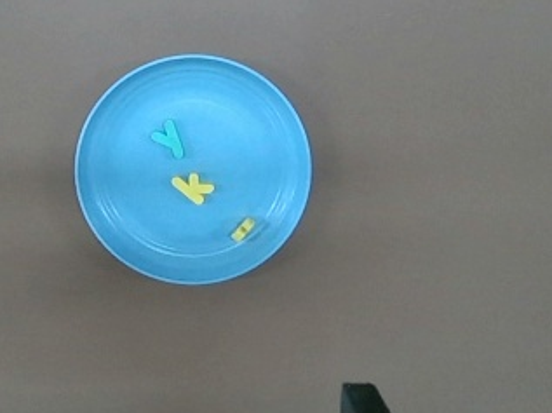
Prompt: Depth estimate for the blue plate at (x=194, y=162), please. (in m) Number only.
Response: 0.583

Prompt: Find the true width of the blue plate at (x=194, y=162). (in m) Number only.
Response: 0.197

